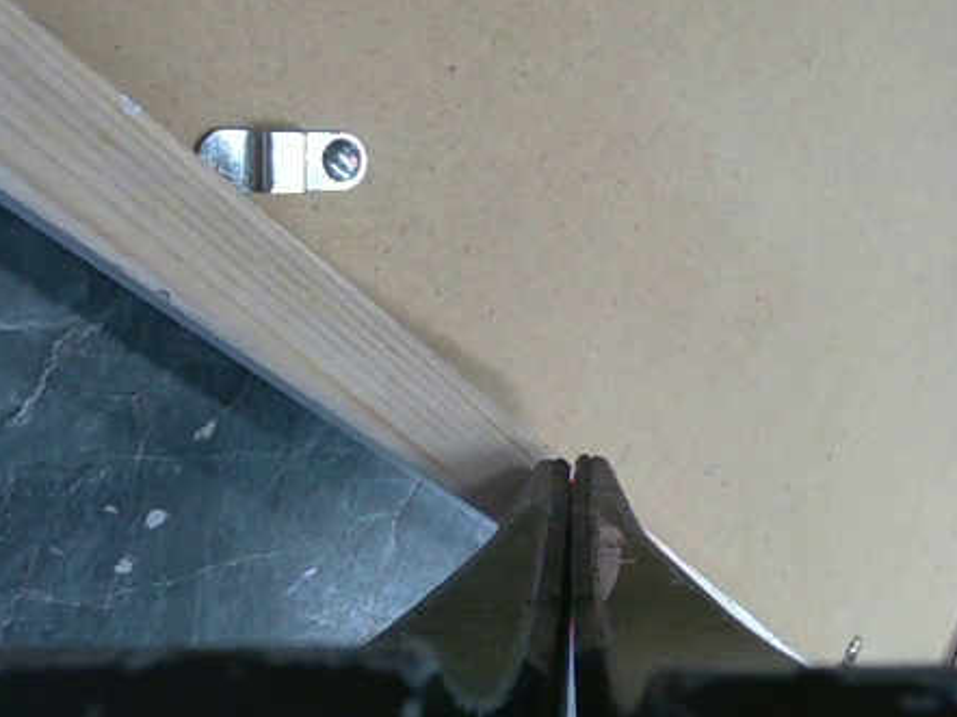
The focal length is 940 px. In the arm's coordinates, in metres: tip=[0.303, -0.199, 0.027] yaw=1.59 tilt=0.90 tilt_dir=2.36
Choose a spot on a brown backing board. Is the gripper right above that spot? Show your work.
Brown backing board: pixel (758, 87)
Going straight down, the gripper lands at: (504, 448)
Gap right in the image ≈ 0.066 m
Gap up in the image ≈ 0.058 m
Image right, in the arm's axes = (cos(yaw), sin(yaw)) = (cos(1.59), sin(1.59)) = (-0.019, 1.000)
Image up, in the arm's axes = (-sin(yaw), cos(yaw)) = (-1.000, -0.019)
Move = gap right × image right + gap up × image up = 0.066 × (-0.019, 1.000) + 0.058 × (-1.000, -0.019) = (-0.059, 0.065) m
New position = tip + move = (0.303, -0.199) + (-0.059, 0.065) = (0.244, -0.134) m
Distance to move = √((-0.059)² + 0.065²) = 0.088 m
Lined up (within 0.02 m)? 0.088 ≥ 0.02, so no
